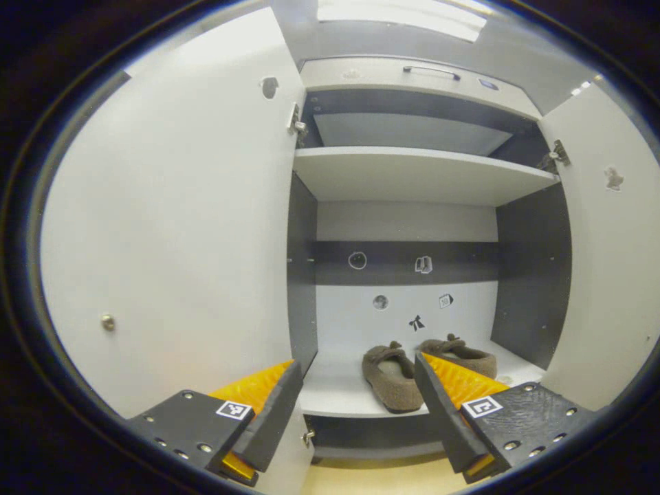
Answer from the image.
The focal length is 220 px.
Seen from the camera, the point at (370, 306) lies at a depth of 21.8 in.
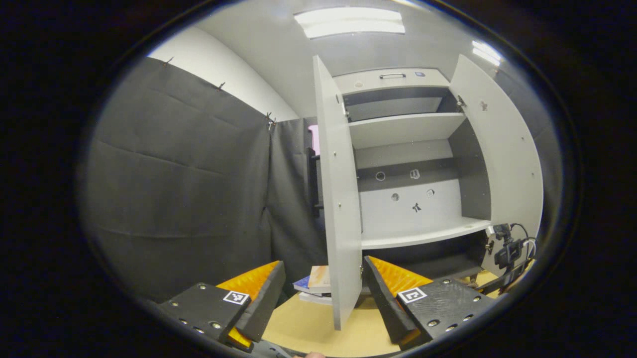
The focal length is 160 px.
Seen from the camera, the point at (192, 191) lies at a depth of 26.8 in.
